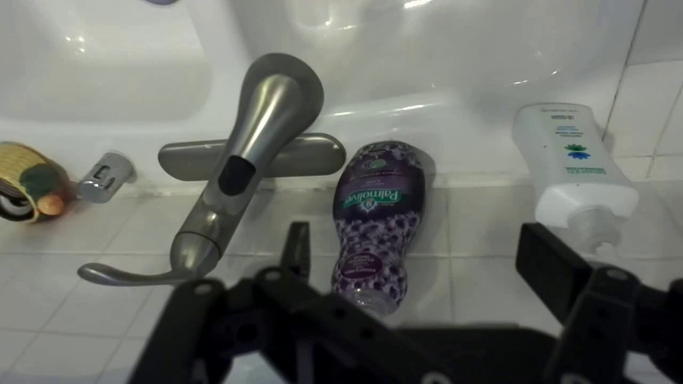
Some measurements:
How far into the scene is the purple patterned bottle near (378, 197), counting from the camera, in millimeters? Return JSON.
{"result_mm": 393}

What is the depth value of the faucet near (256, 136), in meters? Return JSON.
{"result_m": 0.26}

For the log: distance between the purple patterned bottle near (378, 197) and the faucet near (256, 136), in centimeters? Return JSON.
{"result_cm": 17}

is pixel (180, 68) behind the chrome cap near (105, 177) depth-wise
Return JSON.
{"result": true}

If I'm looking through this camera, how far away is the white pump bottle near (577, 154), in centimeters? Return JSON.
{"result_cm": 34}

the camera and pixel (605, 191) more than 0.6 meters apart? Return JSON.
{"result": false}

